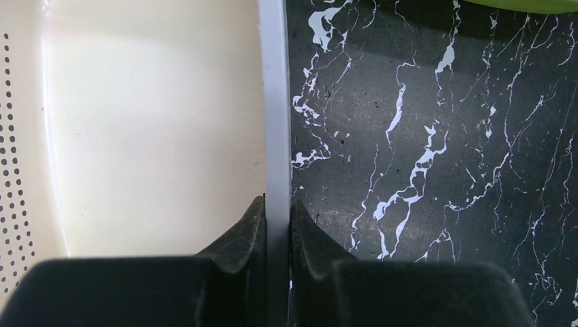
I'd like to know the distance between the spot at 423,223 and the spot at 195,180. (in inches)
Roughly 9.3 in.
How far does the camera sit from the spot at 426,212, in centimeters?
30.2 cm or so.
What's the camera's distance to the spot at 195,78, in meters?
Somewhere near 0.277 m.
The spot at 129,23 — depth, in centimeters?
Looks like 27.9 cm.
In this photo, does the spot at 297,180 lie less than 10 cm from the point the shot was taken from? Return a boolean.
False
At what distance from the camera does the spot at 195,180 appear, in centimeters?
That's 29.3 cm.
